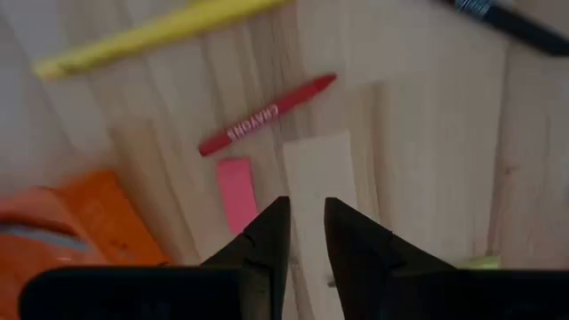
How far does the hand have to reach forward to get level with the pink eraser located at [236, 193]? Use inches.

~2.6 in

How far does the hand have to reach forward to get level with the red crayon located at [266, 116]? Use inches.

~2.6 in

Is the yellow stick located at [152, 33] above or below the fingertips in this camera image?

above

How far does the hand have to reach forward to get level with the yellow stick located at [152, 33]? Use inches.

~2.2 in

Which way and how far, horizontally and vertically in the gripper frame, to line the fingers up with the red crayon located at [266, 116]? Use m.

left: 0.022 m, up: 0.025 m

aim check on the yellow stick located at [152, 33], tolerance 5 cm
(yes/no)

no

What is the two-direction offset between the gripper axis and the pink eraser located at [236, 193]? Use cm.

left: 4.1 cm, down: 2.4 cm

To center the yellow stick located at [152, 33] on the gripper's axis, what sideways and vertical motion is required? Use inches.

left: 3.0 in, up: 2.6 in

